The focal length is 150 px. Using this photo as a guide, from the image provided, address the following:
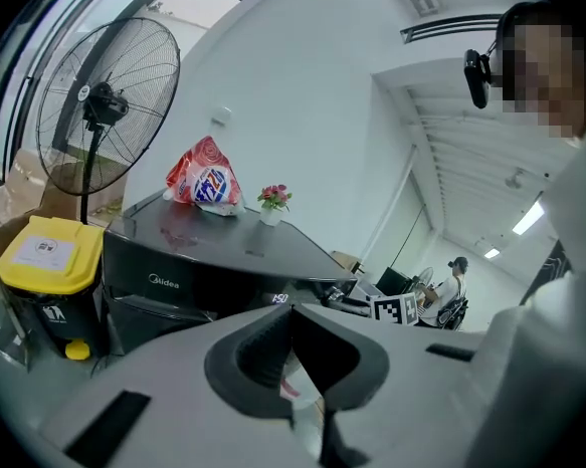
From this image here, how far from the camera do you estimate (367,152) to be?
123.7cm

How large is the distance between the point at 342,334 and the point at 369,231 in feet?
6.33

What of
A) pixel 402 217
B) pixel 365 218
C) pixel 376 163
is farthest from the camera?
pixel 402 217

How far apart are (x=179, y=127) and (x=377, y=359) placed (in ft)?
3.41

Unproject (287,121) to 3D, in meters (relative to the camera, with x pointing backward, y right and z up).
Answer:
(-0.837, -0.028, 0.728)

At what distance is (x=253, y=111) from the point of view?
2.393 feet

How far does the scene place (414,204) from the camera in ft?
8.01

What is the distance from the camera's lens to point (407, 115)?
1215 mm

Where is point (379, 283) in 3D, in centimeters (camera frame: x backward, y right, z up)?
(-219.5, 138.4, -79.9)

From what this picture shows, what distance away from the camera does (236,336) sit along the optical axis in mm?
61

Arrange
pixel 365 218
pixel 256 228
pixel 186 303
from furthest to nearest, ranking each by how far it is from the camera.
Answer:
pixel 365 218, pixel 256 228, pixel 186 303

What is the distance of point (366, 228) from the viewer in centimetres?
169.6

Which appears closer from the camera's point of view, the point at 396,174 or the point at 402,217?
the point at 396,174

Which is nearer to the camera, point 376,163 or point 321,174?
point 321,174

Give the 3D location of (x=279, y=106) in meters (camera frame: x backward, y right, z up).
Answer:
(-0.775, -0.076, 0.794)

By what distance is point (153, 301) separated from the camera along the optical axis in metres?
0.18

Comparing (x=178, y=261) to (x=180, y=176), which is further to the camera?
(x=180, y=176)

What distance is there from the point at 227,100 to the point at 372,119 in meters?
1.24

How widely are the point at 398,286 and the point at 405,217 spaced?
4.136 feet

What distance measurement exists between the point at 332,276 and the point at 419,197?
3287 mm

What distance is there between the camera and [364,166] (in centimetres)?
129.0

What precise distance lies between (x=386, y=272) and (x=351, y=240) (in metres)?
1.13

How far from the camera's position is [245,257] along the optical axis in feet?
0.88
